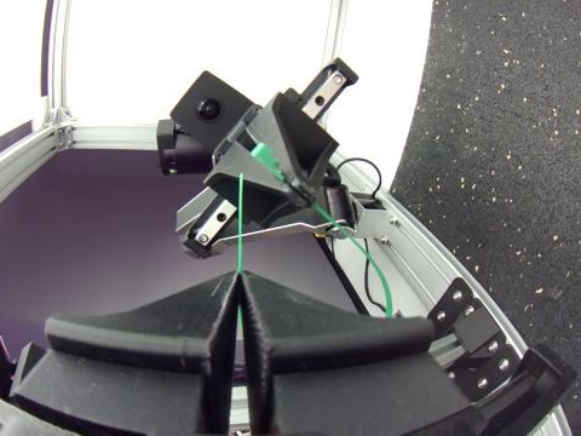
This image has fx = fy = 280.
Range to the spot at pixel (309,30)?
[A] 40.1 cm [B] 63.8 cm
[B] 63.8 cm
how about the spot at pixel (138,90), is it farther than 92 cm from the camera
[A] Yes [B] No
[B] No
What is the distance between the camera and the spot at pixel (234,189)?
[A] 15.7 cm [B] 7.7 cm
[A] 15.7 cm
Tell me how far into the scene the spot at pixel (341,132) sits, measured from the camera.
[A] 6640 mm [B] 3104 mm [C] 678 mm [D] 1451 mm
[C] 678 mm
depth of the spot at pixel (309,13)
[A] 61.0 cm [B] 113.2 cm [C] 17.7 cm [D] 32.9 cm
[A] 61.0 cm
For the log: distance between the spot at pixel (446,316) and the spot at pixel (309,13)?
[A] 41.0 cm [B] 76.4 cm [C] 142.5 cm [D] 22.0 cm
[B] 76.4 cm
